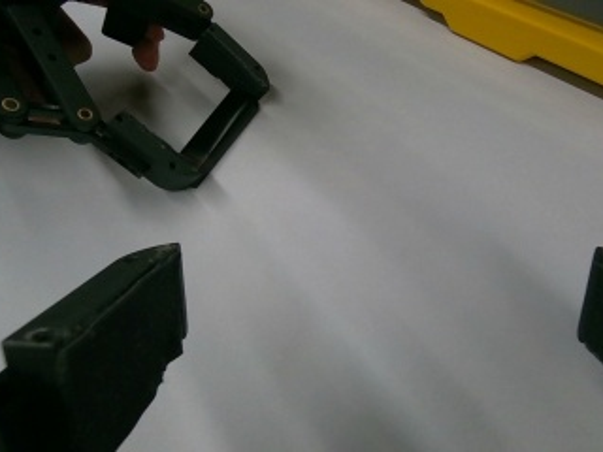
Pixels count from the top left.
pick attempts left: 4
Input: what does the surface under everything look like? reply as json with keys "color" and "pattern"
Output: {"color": "light grey", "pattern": "plain"}
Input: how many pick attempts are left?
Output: there are 4 pick attempts left.
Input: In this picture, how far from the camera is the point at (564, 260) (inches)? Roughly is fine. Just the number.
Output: 6
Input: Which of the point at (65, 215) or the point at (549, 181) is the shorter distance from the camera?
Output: point at (549, 181)
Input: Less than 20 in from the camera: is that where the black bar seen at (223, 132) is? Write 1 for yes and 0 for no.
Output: 1
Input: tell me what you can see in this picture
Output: a dark jointed gripper with someone's fingers by it sits over a plain pale surface, with two dark jaws at the near edges and part of something yellow at the far corner.
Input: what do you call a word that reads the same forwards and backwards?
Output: it's called a palindrome.
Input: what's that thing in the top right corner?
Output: it's a bright yellow object with a grey part, only partly in view.
